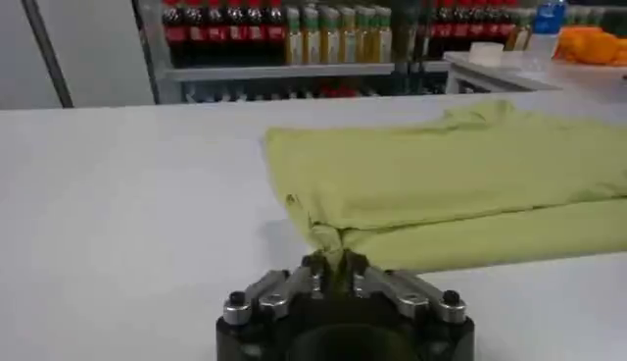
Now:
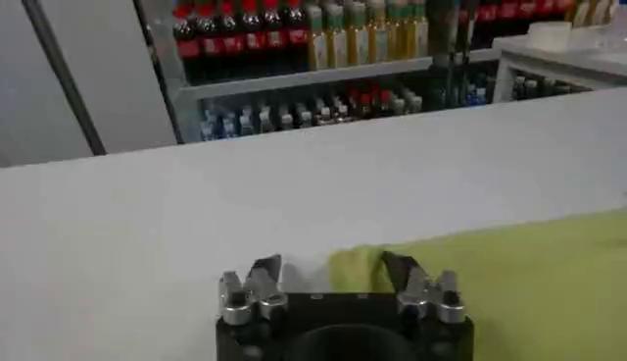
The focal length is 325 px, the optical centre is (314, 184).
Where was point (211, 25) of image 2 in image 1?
[197, 15]
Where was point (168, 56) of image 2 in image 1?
[156, 39]
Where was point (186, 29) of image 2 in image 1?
[174, 16]
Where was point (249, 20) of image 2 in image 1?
[233, 14]
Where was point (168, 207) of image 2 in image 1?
[159, 140]
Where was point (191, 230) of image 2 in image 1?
[178, 152]
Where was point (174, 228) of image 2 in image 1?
[165, 151]
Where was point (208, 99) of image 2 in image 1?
[189, 83]
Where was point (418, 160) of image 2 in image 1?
[350, 124]
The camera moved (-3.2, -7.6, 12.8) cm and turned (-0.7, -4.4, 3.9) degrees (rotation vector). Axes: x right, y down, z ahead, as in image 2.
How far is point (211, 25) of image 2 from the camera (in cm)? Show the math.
Match in image 1: (197, 15)
Lens distortion: small
Corrected for the turn = (197, 15) rotated by (0.7, 4.4, -3.9) degrees = (213, 22)
Parallax in y = 22 - 25 = -3 px, too small to triangulate
Estimated depth: about 104.2 cm
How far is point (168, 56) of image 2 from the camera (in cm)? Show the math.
Match in image 1: (156, 39)
Lens distortion: small
Corrected for the turn = (156, 39) rotated by (0.7, 4.4, -3.9) degrees = (176, 49)
Parallax in x = 176 - 168 = 8 px, too small to triangulate
Estimated depth: about 102.5 cm
